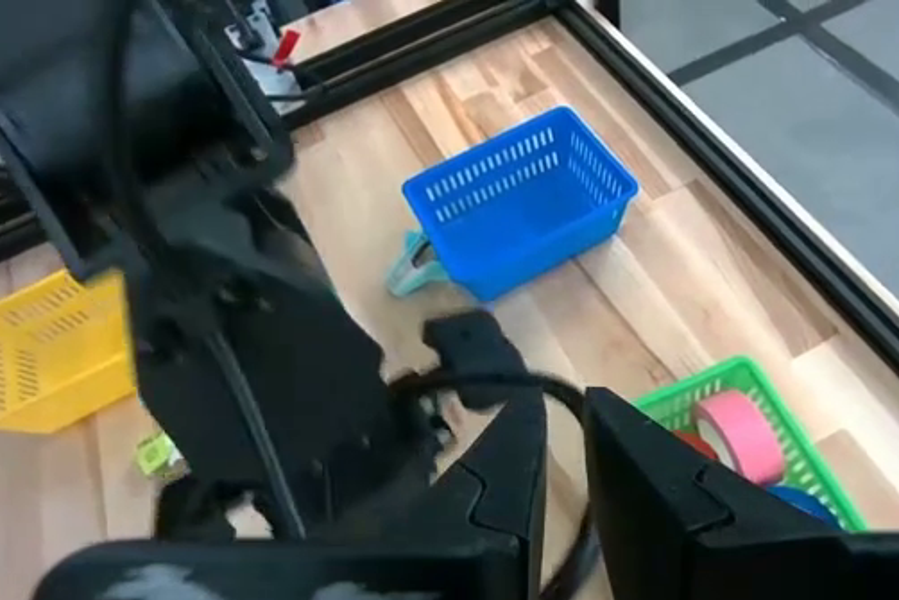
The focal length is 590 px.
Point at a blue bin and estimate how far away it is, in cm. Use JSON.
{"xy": [520, 203], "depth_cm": 51.0}
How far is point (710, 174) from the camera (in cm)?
49.6
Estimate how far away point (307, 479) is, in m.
0.19
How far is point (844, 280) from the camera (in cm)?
41.9
